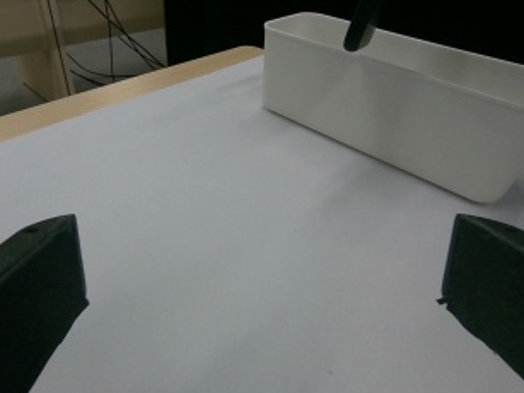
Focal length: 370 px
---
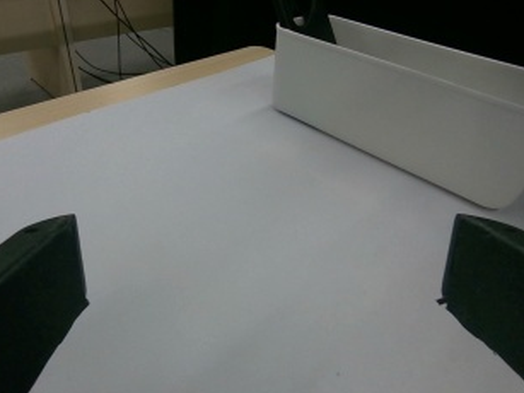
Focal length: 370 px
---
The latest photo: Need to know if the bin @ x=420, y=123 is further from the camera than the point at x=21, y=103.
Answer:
no
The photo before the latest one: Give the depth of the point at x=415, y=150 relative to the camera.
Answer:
13.9 in from the camera.
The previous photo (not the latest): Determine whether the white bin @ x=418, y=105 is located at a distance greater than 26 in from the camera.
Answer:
no
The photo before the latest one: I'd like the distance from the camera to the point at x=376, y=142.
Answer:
Maybe 14.7 in.
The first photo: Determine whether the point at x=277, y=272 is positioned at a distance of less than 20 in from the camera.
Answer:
yes
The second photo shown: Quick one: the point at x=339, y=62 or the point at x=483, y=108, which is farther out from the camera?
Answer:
I think the point at x=339, y=62.
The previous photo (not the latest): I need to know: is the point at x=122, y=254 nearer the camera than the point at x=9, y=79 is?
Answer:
yes
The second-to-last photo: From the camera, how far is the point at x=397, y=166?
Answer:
Roughly 14.7 in from the viewpoint.
